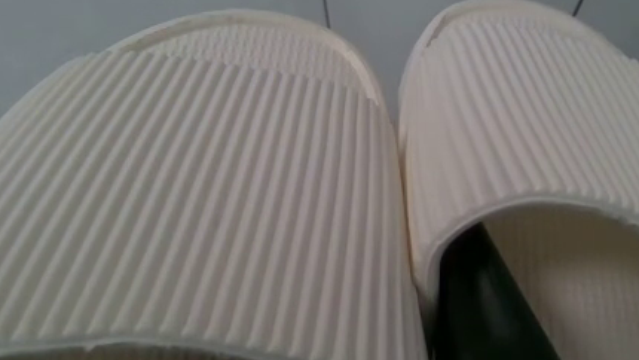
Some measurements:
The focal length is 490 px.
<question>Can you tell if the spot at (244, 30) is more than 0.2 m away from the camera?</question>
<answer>no</answer>
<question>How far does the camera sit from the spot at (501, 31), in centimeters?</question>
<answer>approx. 12.9 cm</answer>
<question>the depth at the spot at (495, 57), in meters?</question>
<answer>approx. 0.118 m</answer>
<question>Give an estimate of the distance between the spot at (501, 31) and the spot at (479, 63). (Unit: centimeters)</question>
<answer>approx. 1.9 cm</answer>
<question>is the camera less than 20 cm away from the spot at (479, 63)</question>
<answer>yes</answer>
